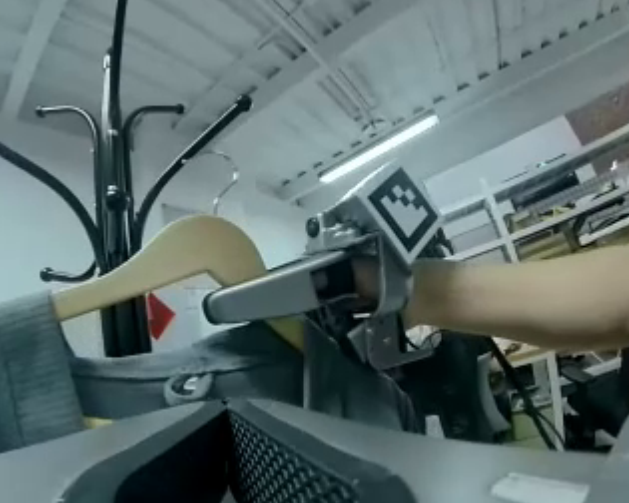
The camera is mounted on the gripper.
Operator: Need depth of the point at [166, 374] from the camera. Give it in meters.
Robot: approx. 0.174 m
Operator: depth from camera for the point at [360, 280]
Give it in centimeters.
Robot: approx. 22.9 cm
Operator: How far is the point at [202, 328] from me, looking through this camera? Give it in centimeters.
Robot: approx. 123.4 cm
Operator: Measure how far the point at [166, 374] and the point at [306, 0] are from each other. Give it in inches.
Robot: approx. 73.4 in
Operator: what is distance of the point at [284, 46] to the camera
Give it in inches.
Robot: approx. 66.3 in
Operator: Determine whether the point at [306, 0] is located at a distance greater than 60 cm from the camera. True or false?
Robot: true
